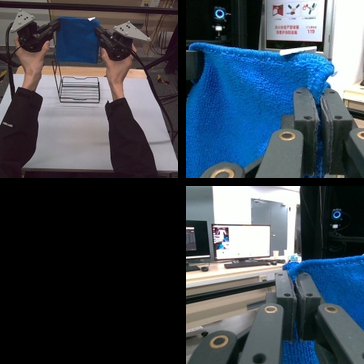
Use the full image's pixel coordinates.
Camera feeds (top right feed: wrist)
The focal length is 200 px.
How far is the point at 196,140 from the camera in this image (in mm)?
192

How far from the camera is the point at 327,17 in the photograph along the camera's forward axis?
4.219ft

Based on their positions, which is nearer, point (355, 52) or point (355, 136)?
point (355, 136)

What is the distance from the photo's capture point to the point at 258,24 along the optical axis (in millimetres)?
1546

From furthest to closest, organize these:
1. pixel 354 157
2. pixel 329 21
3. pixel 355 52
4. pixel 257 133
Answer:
pixel 355 52
pixel 329 21
pixel 257 133
pixel 354 157

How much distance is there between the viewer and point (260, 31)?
168.2 cm

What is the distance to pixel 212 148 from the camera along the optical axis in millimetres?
190

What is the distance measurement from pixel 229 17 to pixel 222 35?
13.8cm

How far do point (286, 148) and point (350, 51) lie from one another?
4.709 ft

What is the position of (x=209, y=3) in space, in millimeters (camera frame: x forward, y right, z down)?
(1402, -432, -575)

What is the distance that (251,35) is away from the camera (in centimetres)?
157.9

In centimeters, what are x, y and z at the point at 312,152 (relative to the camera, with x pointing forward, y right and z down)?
(7.6, 1.5, 2.4)

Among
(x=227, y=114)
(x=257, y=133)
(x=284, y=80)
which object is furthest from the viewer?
(x=227, y=114)

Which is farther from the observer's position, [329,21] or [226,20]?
[226,20]

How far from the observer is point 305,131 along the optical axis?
3.00 inches

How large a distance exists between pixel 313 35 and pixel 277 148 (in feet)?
4.60

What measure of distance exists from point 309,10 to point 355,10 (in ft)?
1.08

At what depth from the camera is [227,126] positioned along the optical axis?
187mm

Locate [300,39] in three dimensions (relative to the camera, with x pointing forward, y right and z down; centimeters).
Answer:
(145.5, 18.8, -36.0)

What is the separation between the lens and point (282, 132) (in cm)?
7.2

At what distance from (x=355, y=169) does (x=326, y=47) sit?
133.4 centimetres

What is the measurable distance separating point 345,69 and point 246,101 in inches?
50.76
